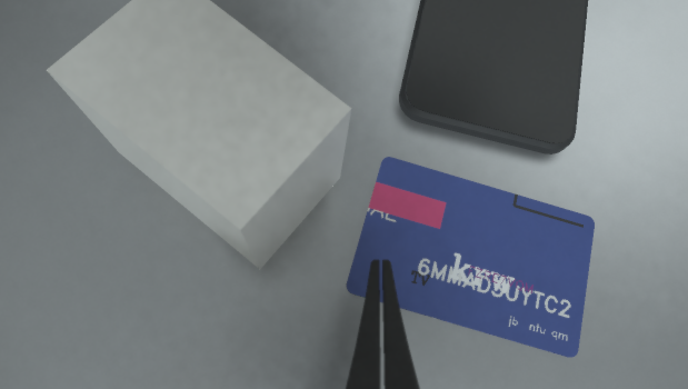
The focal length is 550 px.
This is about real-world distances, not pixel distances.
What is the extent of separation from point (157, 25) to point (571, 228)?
16.1cm

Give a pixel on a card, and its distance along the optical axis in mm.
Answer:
(477,256), 203 mm

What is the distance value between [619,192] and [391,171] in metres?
0.092

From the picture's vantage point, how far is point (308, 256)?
20.1cm

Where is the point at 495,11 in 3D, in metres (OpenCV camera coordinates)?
(0.064, -0.077, 0.227)

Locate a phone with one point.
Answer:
[504,23]

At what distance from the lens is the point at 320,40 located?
0.227 m

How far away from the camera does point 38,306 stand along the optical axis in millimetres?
191

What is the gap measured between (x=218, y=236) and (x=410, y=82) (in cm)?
9.3

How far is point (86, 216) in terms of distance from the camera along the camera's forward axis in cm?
20.0

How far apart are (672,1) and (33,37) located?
275 mm

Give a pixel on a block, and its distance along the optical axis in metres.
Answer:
(210, 113), 0.150 metres

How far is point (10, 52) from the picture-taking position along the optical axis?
0.217 metres

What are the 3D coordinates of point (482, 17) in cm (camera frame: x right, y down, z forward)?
(5.8, -7.4, 22.6)

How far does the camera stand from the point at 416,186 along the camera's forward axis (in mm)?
210

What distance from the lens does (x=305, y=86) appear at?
154 mm

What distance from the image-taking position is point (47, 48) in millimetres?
218
